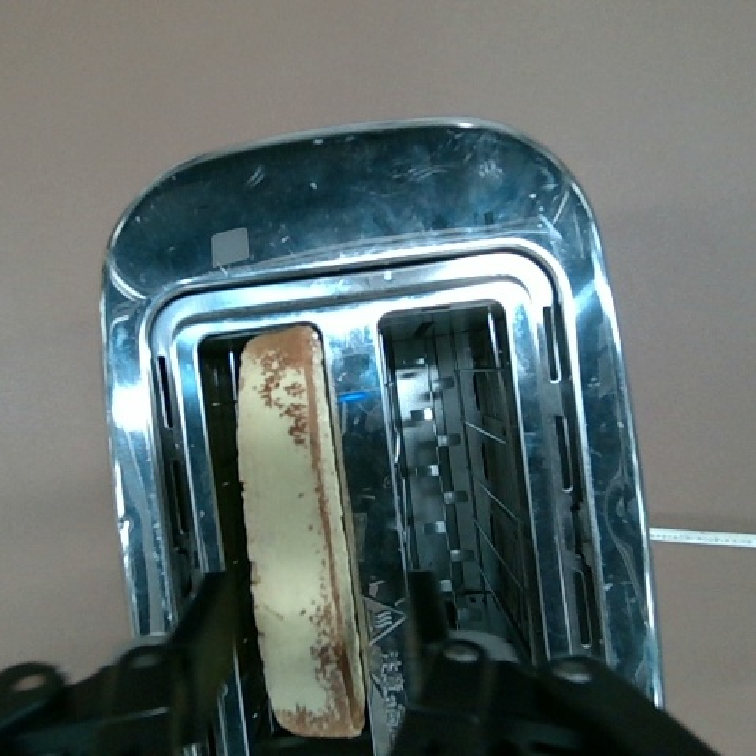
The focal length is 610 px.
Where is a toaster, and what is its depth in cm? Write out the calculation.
Location: (433, 243)
Edge pixels: (323, 131), (407, 692)
Apparent span = sqrt((407 - 323)^2 + (692 - 131)^2) = 567 px
True span: about 16.2 cm
Depth = focal length * true span / apparent span = 610 * 16.2 / 567 = 17.4 cm
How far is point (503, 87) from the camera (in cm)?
34.8
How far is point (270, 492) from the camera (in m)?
0.134
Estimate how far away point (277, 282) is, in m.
0.171
